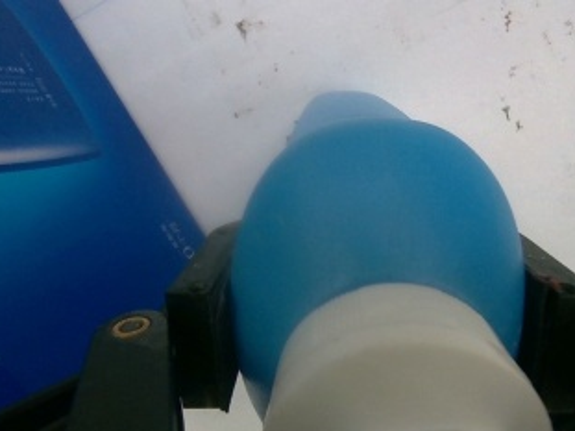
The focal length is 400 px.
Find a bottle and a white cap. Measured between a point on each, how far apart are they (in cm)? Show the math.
Bottle: at (376, 267), depth ≈ 6.8 cm
White cap: at (400, 374), depth ≈ 4.9 cm
Offset in the image plane ≈ 1.1 cm
Depth offset = 6.8 − 4.9 = 1.9 cm
Straight-line distance = √(offset in the image plane² + depth offset²) = √(1.1² + 1.9²) = 2.2 cm
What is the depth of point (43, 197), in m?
0.13
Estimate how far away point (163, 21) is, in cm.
19.4
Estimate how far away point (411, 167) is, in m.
0.07
